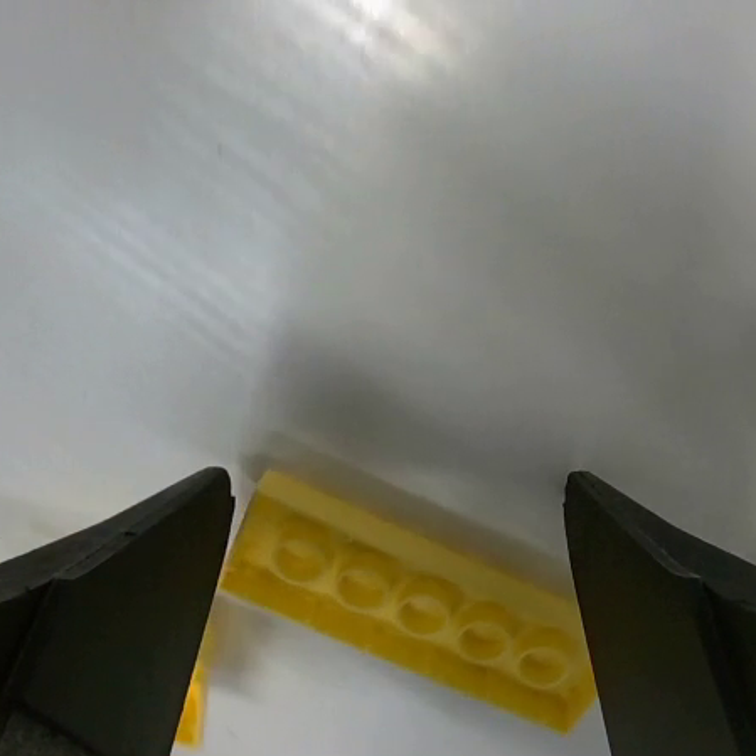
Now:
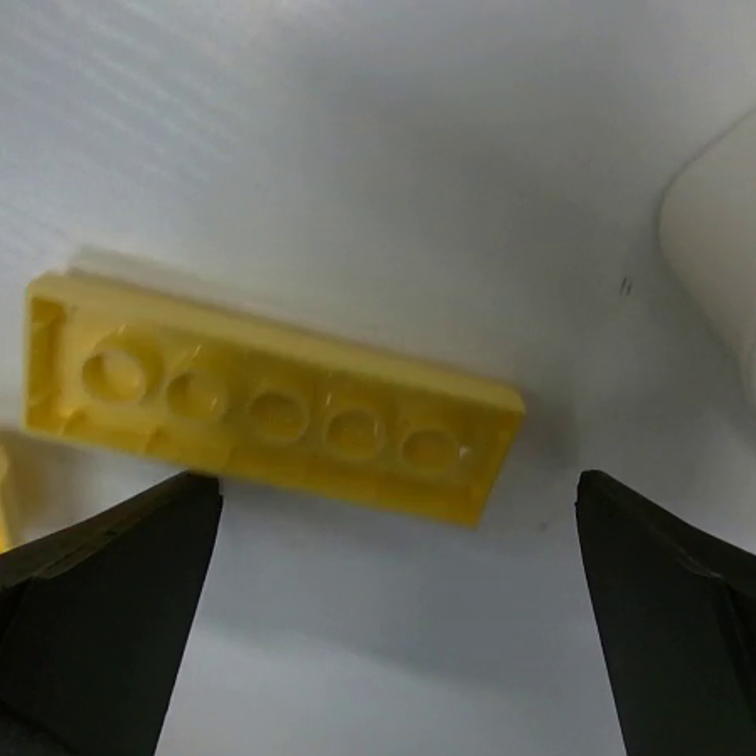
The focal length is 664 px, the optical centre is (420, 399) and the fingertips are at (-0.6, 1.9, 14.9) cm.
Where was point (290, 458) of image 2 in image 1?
[427, 649]
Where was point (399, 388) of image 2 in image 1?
[522, 606]
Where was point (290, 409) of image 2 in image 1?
[434, 613]
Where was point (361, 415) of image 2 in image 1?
[491, 628]
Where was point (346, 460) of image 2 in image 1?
[472, 659]
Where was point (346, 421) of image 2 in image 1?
[477, 629]
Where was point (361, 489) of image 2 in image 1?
[480, 685]
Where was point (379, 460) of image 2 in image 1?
[500, 664]
